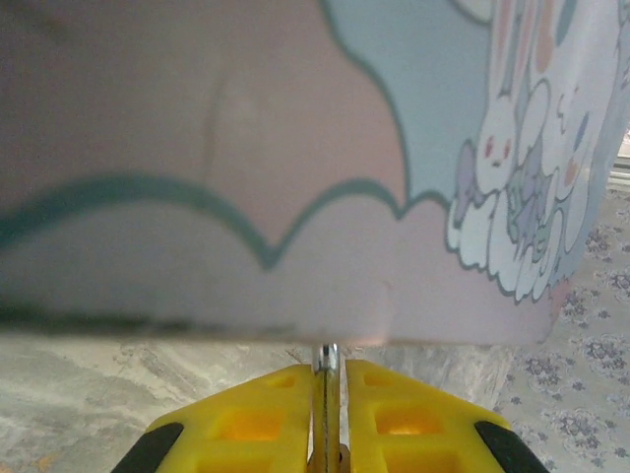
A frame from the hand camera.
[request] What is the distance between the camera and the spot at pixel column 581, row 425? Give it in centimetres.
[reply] 52.9
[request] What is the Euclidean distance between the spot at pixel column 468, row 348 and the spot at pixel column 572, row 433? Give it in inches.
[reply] 13.4
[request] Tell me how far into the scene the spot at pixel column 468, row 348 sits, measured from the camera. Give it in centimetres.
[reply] 33.8
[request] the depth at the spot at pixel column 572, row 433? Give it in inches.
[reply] 20.9
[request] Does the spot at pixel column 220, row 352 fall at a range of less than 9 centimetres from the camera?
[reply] no
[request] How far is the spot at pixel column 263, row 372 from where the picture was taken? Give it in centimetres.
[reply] 13.9
